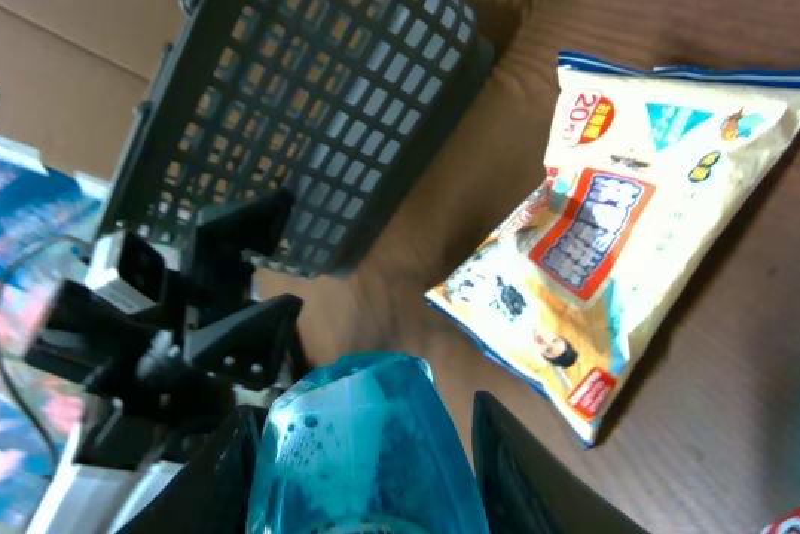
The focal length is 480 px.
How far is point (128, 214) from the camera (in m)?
0.436
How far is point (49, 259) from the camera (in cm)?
89.9
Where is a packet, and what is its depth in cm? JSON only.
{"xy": [671, 137], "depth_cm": 26.0}
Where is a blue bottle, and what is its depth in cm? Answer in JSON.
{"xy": [363, 467], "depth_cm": 7.6}
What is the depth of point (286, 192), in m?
0.358
